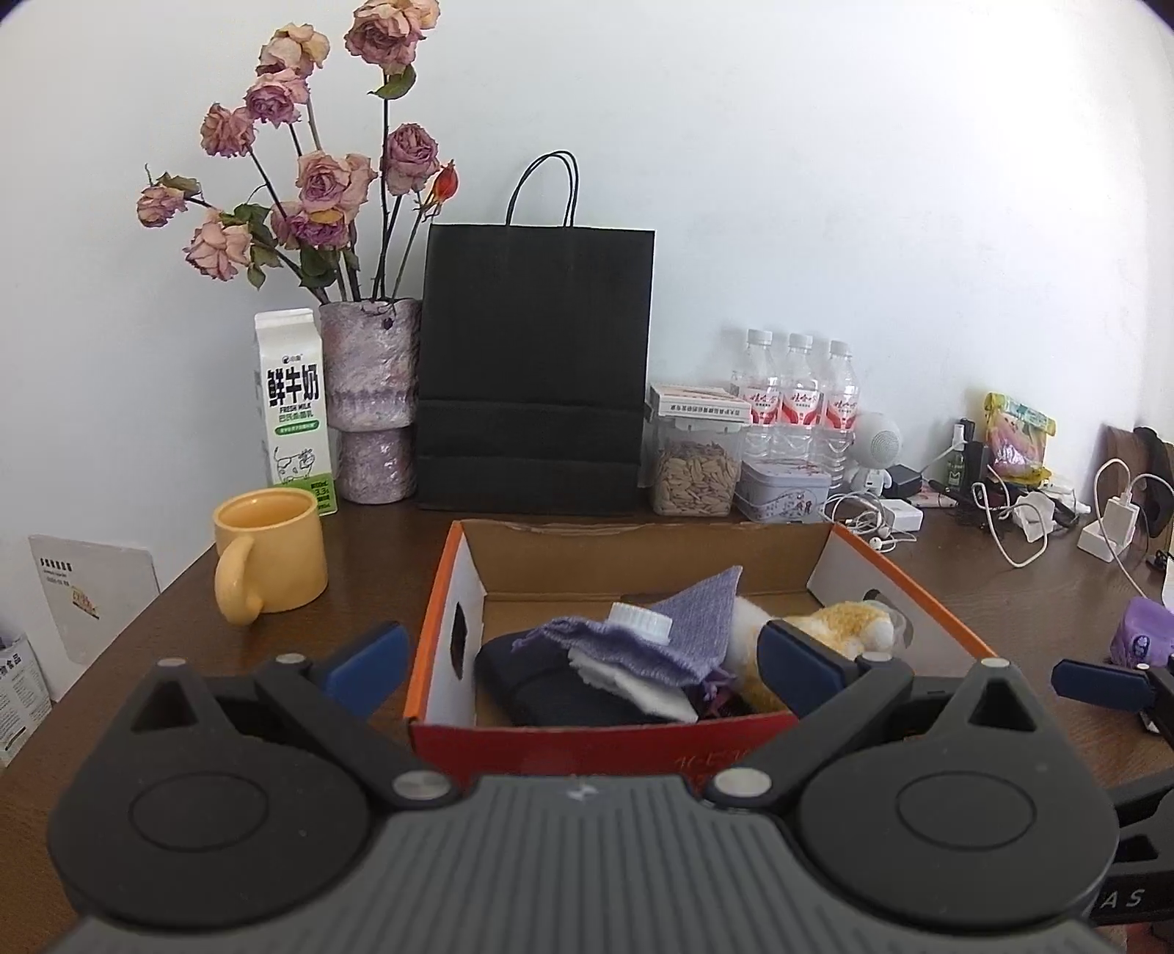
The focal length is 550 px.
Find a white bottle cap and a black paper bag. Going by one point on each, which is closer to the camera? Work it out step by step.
White bottle cap: pixel (658, 621), depth ≈ 31.6 cm
Black paper bag: pixel (536, 319), depth ≈ 57.6 cm
Compare the depths: 31.6 < 57.6
Closer: white bottle cap
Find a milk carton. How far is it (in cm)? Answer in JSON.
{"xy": [291, 392], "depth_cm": 52.1}
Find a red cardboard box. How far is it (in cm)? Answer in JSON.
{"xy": [503, 577], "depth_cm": 43.7}
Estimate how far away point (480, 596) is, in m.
0.421
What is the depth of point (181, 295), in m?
0.614
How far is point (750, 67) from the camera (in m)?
0.571
